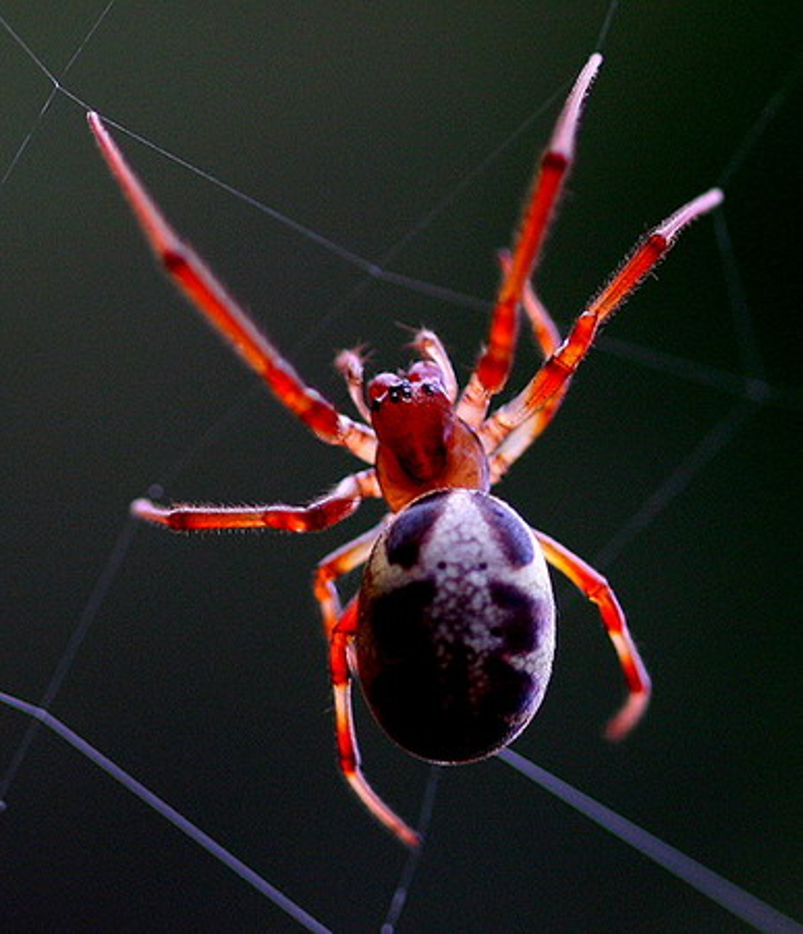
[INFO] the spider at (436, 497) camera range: 3.6cm
